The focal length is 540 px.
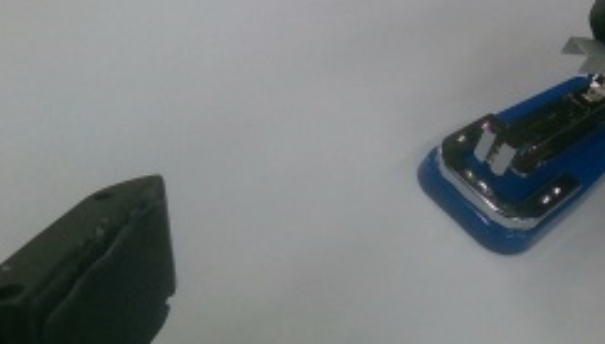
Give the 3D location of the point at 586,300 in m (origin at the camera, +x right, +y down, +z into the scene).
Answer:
(0.111, 0.050, 0.200)

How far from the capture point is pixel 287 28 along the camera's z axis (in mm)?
299

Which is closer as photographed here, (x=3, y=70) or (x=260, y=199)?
(x=260, y=199)

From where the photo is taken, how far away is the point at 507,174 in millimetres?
217

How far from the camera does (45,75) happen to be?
25.4 cm

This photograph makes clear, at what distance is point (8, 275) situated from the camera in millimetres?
68

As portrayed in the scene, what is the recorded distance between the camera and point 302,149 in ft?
0.786

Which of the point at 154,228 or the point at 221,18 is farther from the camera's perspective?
the point at 221,18

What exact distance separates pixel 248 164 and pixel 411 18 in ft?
0.516

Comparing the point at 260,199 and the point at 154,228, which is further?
the point at 260,199

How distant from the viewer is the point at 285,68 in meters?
0.276

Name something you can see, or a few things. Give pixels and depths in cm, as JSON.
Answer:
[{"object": "white table sheet", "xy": [203, 77], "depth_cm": 26.4}]

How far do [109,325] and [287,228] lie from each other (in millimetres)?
136

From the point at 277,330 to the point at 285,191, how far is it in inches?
2.38

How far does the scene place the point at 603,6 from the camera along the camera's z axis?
0.189 meters

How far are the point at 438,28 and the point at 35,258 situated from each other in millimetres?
290

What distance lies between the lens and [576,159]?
9.15 inches

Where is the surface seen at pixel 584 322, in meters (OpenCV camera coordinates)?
(0.107, 0.057, 0.194)
